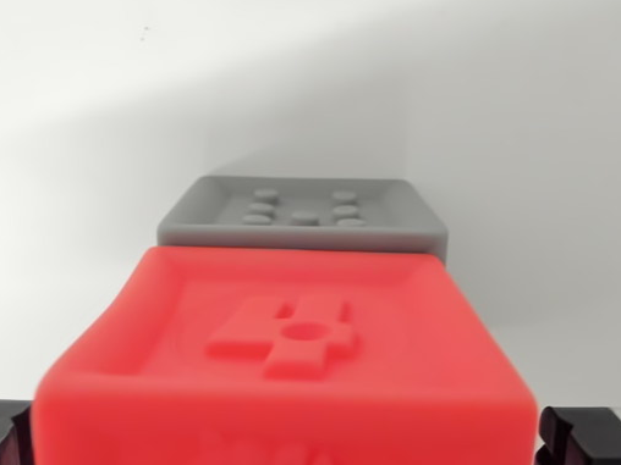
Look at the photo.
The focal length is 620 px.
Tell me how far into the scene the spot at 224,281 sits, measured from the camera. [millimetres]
104 millimetres
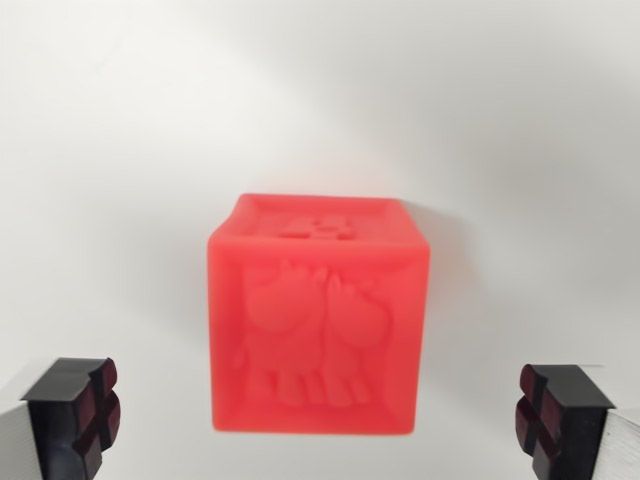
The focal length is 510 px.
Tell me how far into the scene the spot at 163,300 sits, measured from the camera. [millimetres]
185 millimetres
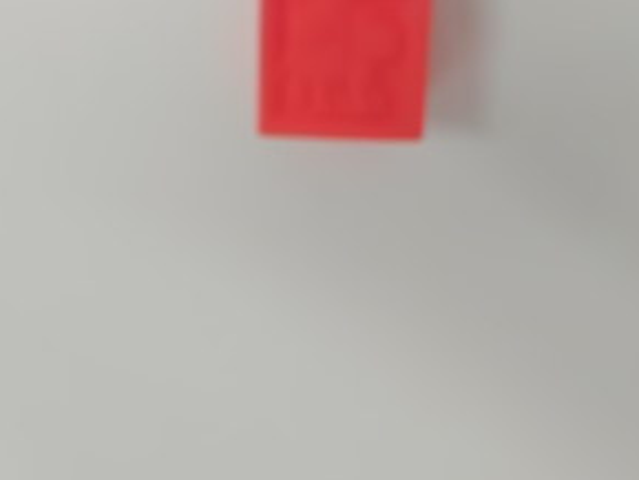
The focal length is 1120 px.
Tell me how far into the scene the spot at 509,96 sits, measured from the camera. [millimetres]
413 millimetres
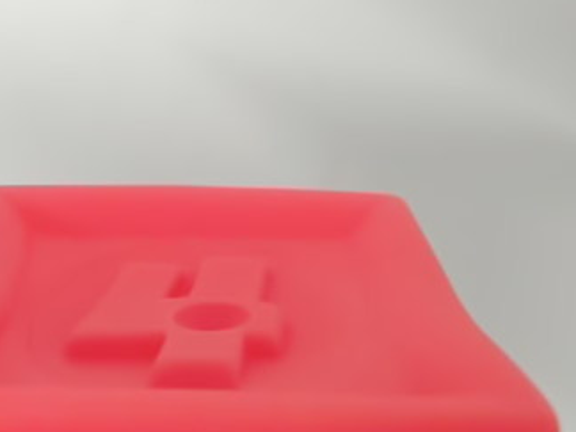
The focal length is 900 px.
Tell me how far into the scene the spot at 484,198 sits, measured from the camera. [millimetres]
237 millimetres
